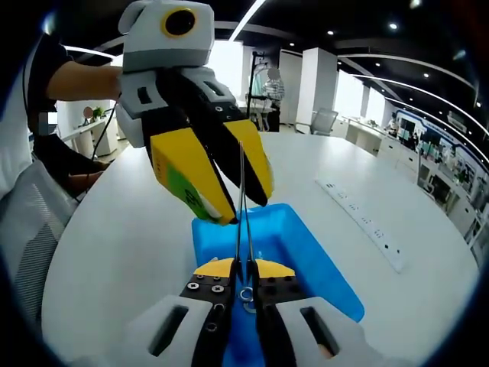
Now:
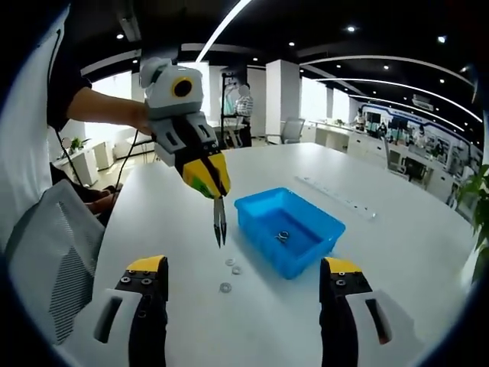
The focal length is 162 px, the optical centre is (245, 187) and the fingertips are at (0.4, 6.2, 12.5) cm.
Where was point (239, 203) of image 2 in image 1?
[196, 225]
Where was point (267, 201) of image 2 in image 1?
[258, 222]
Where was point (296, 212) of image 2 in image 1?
[295, 246]
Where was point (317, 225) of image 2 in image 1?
[319, 282]
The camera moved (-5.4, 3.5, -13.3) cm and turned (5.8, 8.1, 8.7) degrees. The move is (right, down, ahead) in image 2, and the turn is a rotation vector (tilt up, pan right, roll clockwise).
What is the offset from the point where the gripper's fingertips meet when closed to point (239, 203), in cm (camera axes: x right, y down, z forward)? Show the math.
Match in image 1: (196, 225)
Lens distortion: small
Corrected for the turn = (196, 225) rotated by (-5.8, -8.1, -8.7) degrees = (176, 255)
Parallax in x = 176 - 239 = -63 px
Pixels from centre = 176 - 245 = -69 px
Depth = (focal length · move right - pixels from centre · move ahead) / parallax = (162 · (-5.4) - (-69) · (-13.3)) / (-63) = (-874.8 - 917.7) / (-63) = -1792.5 / (-63) = 28.5 cm
Right of the camera = (x - centre x) · depth / focal length = (239 - 245) · 28.5 / 162 = -1.1 cm
Down from the camera = (y - centre y) · depth / focal length = (203 - 187) · 28.5 / 162 = 2.8 cm
Offset = (right, down, depth) - fingertips = (-1.1, 2.8, 28.5) - (0.4, 6.2, 12.5) = (-1.5, -3.4, 16.0) cm
Between the fingers? no
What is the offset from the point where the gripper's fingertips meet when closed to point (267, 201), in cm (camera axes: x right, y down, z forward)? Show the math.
Match in image 1: (258, 222)
Lens distortion: small
Corrected for the turn = (258, 222) rotated by (-5.8, -8.1, -8.7) degrees = (242, 239)
Parallax in y = 239 - 201 = 38 px
Pixels from centre = 239 - 187 = 52 px
Depth = (focal length · move down - pixels from centre · move ahead) / parallax = (162 · 3.5 - 52 · (-13.3)) / 38 = (567 - (-691.6)) / 38 = 1258.6 / 38 = 33.1 cm
Right of the camera ≈ 4.6 cm
Down from the camera ≈ 3.0 cm
Offset = (right, down, depth) - fingertips = (4.6, 3.0, 33.1) - (0.4, 6.2, 12.5) = (4.2, -3.2, 20.6) cm
Between the fingers? no
